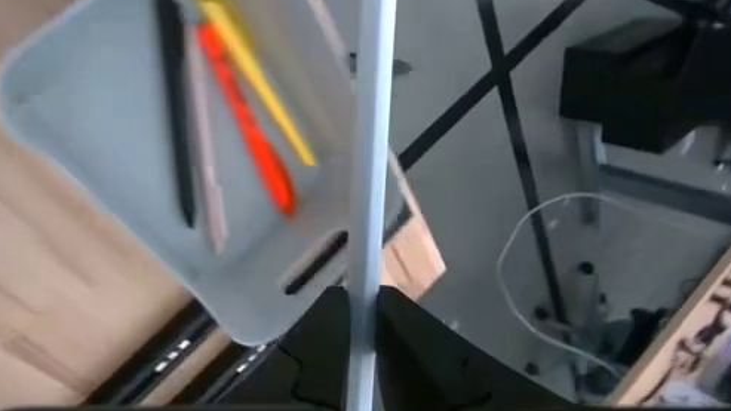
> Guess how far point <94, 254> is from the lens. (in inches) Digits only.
10.9
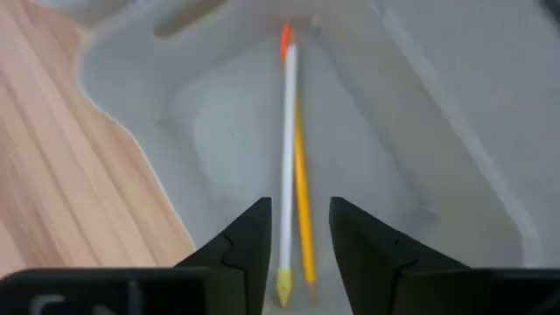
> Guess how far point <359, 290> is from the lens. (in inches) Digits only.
3.1
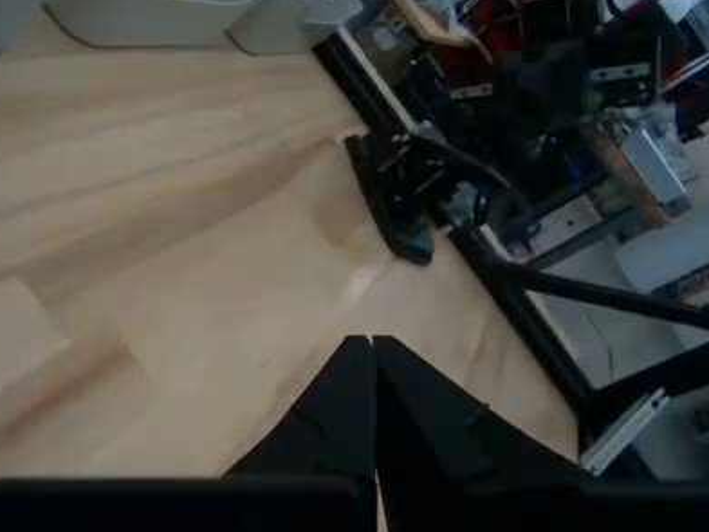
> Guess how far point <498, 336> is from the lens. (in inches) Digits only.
27.9
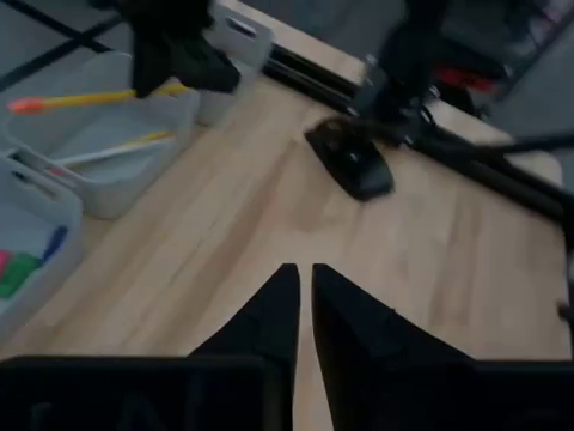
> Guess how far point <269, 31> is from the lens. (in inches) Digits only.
24.8
